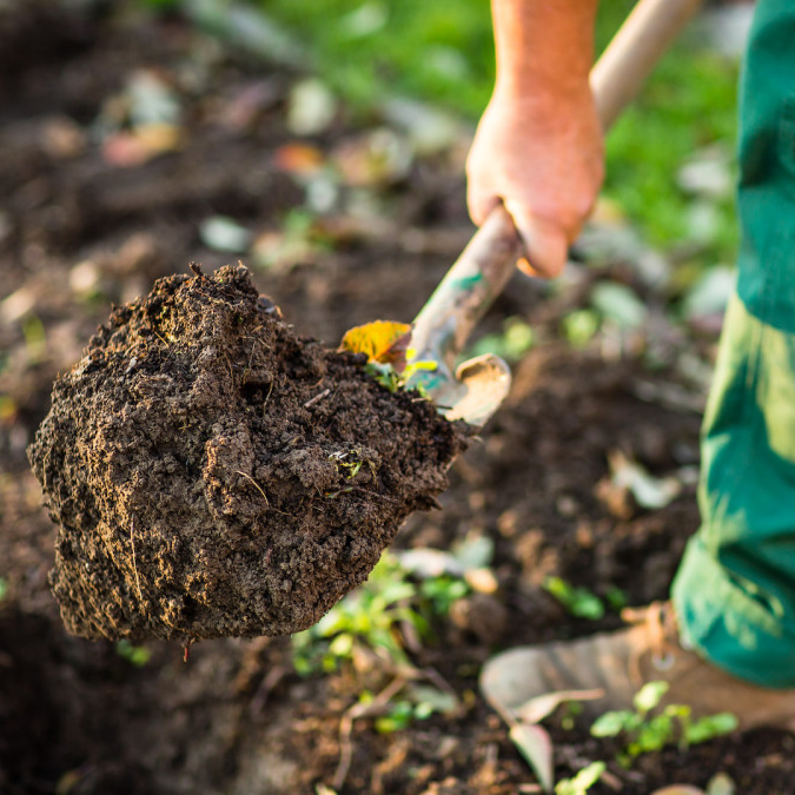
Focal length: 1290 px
Looking at this photo, is the brown boot near (683, 680) or the clump of soil near (224, 470) farther from where the picture was taken?
The brown boot.
Please tell me the depth of the green sprout near (658, 724) as seen from the camera. In cm, please. A rough figure will do. Say it as you would aloud.
Ninety-one centimetres.
What's the difference between how far the surface at (650, 555) is and how far the surface at (748, 382) is from the camera (cm)? A rough figure will do. Say it as you would aloud.
Twenty-three centimetres.
Distance of the brown boot near (683, 680) relative to the green sprout near (658, 724) (cm)? A rough figure will do. Say it as you would aloud.
Four centimetres.
